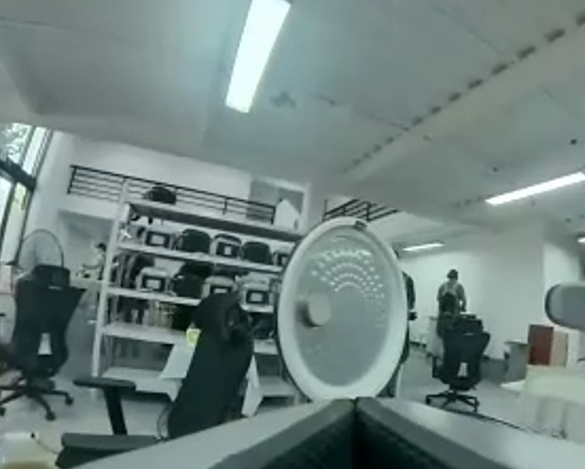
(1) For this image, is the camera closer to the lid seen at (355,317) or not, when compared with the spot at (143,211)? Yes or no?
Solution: yes
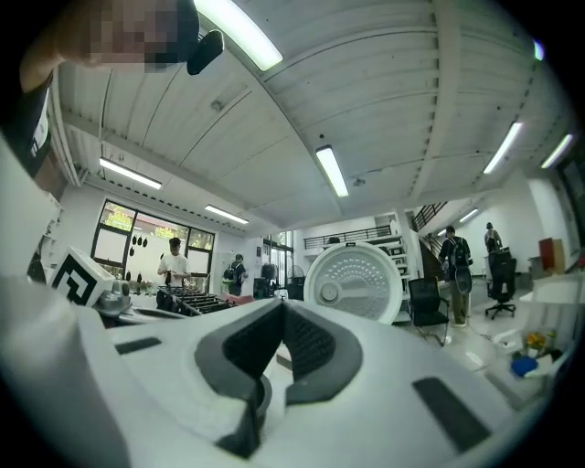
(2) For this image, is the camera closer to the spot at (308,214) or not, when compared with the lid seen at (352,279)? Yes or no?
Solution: no
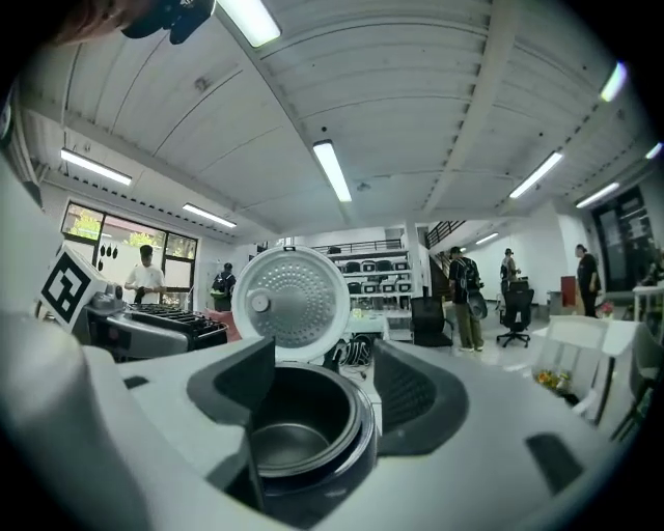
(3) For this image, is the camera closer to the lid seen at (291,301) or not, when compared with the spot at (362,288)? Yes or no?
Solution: yes
